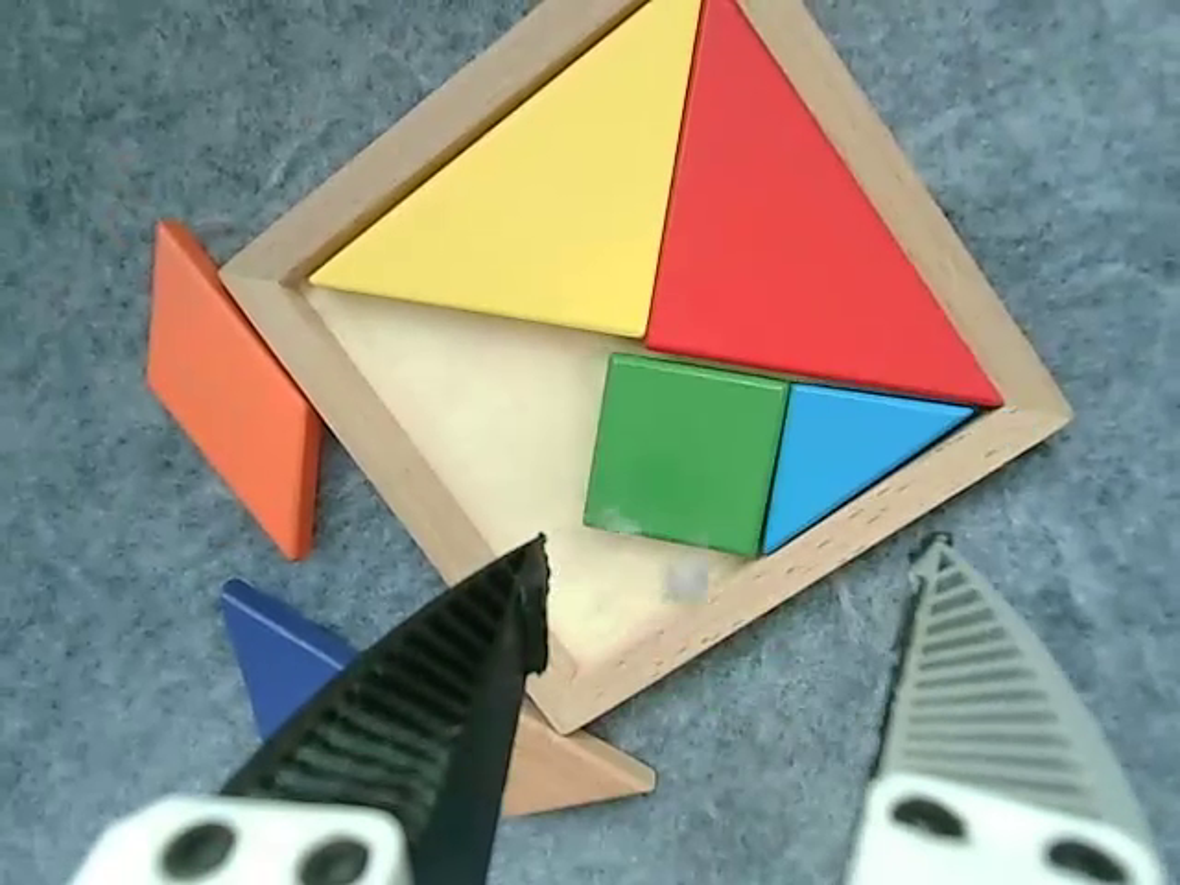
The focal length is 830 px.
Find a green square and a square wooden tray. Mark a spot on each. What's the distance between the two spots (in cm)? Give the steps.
Green square: pixel (686, 447), depth ≈ 16.3 cm
Square wooden tray: pixel (465, 413), depth ≈ 17.5 cm
Difference across the image ≈ 4.6 cm
Depth difference = 17.5 - 16.3 = 1.2 cm
Total distance = sqrt(difference across the image^2 + depth difference^2) = sqrt(4.6^2 + 1.2^2) = 4.8 cm
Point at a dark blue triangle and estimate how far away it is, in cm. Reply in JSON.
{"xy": [288, 655], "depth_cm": 18.0}
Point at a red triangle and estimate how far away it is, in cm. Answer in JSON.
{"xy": [784, 271], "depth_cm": 15.5}
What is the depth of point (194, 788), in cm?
19.9
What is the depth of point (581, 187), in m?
0.157
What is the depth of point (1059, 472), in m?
0.165
